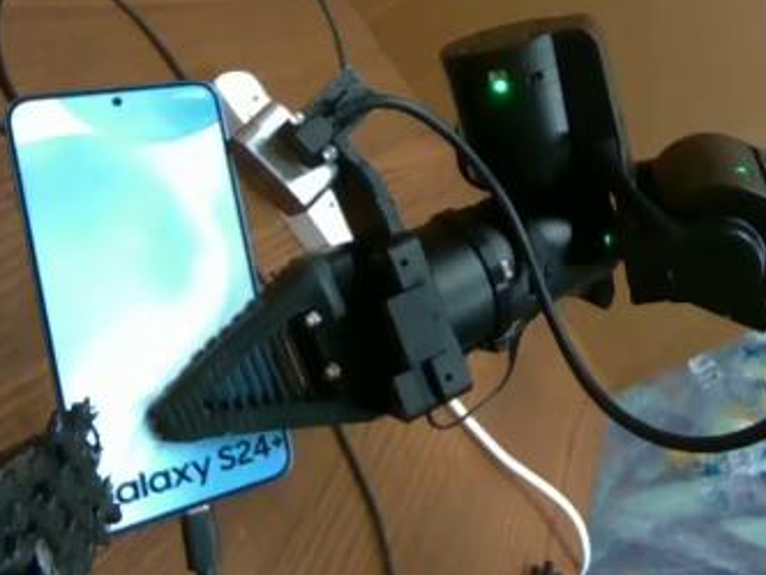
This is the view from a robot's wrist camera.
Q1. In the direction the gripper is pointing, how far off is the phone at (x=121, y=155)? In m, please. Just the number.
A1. 0.179

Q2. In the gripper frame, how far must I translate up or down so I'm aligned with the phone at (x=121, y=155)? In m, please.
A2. down: 0.031

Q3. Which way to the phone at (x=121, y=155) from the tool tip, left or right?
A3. left

